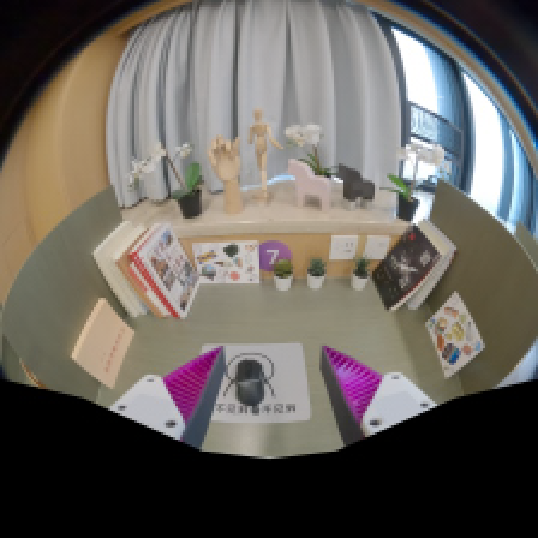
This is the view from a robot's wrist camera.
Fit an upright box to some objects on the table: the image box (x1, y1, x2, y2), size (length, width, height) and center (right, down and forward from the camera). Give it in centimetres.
small potted succulent: [274, 259, 293, 291], [5.2, 4.1, 9.1], [4.1, 2.4, 63.9] cm

